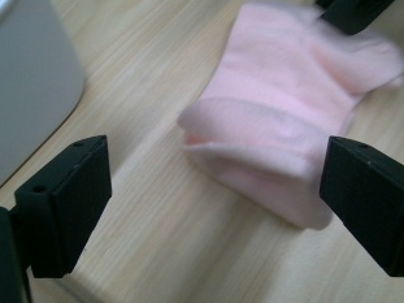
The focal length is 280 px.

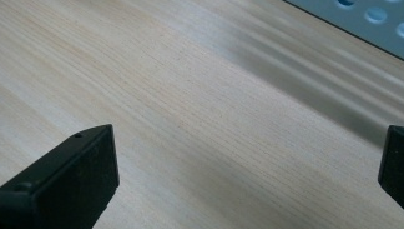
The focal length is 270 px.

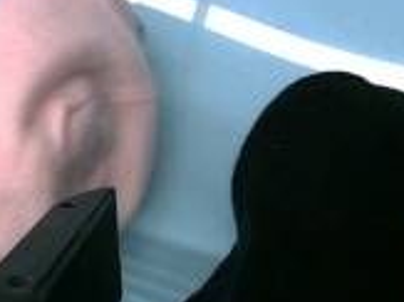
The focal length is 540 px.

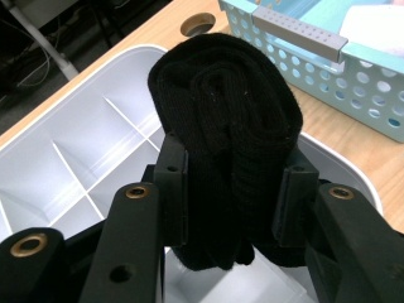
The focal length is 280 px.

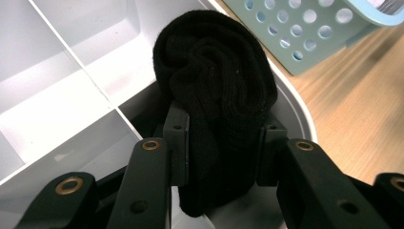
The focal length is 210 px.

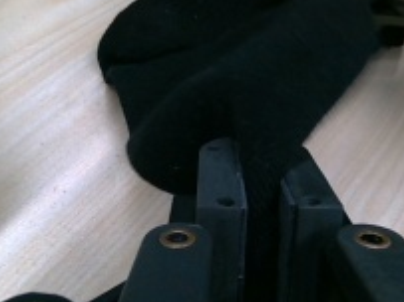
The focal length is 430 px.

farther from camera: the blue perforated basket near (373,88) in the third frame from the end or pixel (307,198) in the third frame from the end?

blue perforated basket near (373,88) in the third frame from the end

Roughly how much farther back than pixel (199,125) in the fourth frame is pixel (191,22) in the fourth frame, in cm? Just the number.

28.2

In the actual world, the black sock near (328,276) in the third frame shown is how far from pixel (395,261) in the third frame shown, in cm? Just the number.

1.5

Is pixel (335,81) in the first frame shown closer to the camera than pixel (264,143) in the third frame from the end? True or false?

false

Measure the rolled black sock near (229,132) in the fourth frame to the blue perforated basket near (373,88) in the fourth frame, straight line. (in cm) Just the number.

15.5

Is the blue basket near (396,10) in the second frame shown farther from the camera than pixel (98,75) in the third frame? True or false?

false

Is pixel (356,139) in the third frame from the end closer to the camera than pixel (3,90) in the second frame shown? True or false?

false

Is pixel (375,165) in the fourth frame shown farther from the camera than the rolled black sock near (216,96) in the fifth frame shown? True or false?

true

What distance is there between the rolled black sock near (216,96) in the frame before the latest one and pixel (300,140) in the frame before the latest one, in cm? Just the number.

3.6

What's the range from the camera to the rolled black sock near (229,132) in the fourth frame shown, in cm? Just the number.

8.8

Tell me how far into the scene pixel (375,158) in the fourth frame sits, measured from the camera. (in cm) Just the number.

21.2

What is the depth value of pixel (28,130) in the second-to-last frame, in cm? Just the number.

13.5

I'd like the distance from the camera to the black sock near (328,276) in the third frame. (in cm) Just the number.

11.6

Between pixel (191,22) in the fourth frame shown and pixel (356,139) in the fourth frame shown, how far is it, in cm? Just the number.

26.5

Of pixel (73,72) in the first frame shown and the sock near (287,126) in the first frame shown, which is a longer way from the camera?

pixel (73,72) in the first frame shown

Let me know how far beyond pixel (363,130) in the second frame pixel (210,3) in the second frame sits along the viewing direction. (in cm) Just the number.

3.4

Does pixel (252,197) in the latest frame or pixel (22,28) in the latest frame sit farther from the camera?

pixel (22,28) in the latest frame

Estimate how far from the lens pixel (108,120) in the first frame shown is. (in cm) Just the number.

16.3

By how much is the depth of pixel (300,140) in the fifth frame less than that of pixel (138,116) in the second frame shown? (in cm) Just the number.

7.2

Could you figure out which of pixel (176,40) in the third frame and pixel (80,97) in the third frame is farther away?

pixel (176,40) in the third frame

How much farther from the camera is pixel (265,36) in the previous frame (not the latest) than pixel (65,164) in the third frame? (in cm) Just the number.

5.2

